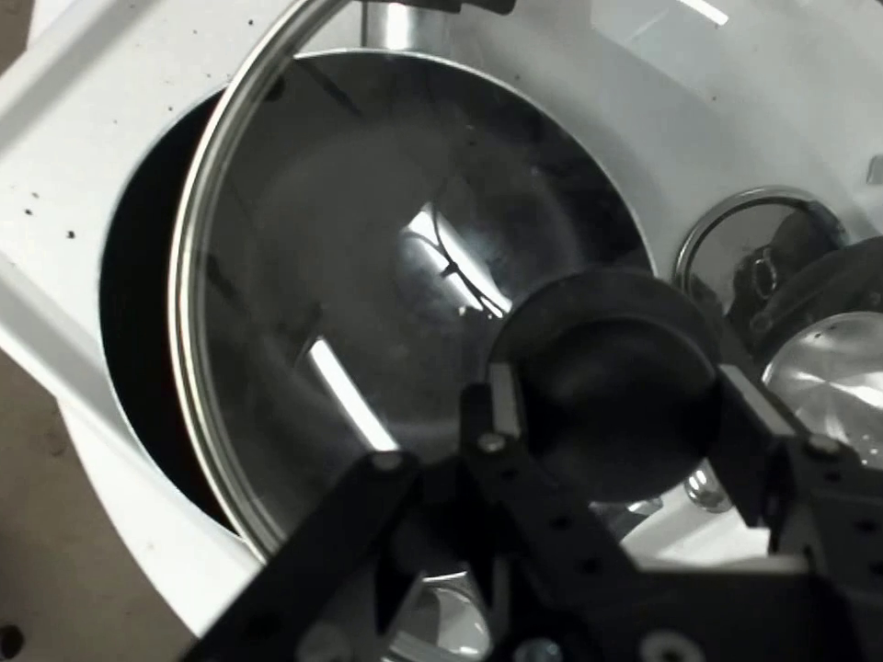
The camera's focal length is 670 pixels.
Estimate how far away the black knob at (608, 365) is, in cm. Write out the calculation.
Actual size ≈ 5.6 cm
Edge pixels: (581, 273), (648, 498)
Size in the image = √((648 − 581)² + (498 − 273)²) = 235 px
Distance from the camera = focal length × actual size / size in the image = 670 × 5.6 / 235 = 16.0 cm
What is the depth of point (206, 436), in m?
0.207
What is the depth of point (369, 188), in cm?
21.6
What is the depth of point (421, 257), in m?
0.220
